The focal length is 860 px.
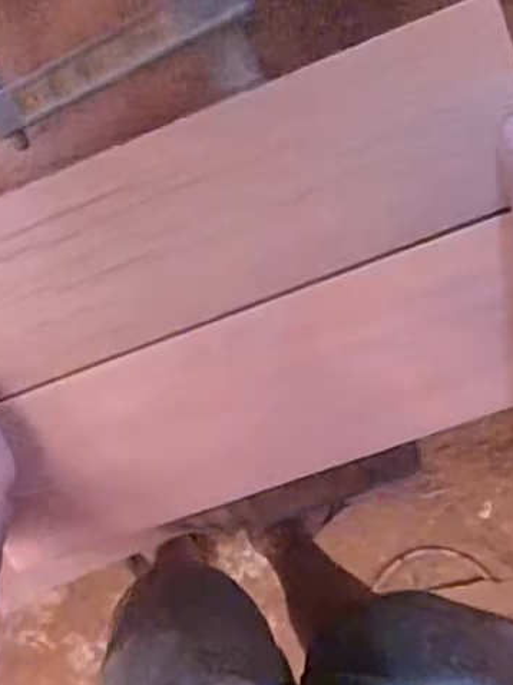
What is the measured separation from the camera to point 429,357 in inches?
20.65

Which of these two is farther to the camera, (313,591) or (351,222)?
(313,591)

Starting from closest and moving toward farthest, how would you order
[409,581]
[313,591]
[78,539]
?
[78,539], [313,591], [409,581]

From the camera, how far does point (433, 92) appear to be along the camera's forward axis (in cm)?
47.8

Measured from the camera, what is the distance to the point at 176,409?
546mm

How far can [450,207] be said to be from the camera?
493mm

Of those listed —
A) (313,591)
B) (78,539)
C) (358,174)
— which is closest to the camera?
(358,174)

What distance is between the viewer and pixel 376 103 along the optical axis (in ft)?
1.597

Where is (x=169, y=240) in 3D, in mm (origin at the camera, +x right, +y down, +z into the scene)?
(-52, -61, 516)

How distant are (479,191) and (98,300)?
9.09 inches

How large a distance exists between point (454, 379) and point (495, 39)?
19.3cm

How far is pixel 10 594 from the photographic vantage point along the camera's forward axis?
146.1 centimetres

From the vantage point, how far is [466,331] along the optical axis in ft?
1.683

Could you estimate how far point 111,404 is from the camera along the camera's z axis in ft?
1.768

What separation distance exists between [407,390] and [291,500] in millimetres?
874

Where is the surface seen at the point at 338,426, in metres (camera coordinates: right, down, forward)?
(0.052, 0.053, 0.549)

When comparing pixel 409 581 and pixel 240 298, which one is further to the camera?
pixel 409 581

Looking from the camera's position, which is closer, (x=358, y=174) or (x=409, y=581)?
(x=358, y=174)

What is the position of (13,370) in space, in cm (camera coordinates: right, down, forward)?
(-14.8, 1.7, 52.1)

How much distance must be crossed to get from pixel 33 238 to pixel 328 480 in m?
0.930

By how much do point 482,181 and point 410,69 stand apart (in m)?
0.073

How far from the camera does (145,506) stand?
1.819 ft

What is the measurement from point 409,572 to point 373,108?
1.056 m
